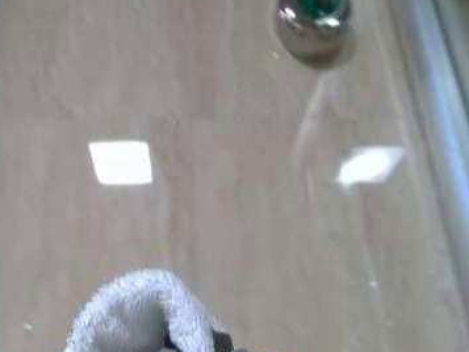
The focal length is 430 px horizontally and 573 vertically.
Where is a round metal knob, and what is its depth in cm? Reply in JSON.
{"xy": [315, 5], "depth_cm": 52.3}
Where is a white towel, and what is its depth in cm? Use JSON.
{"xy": [146, 305], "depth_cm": 18.9}
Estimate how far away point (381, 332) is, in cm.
41.3
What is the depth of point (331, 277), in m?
0.432
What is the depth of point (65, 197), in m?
0.460
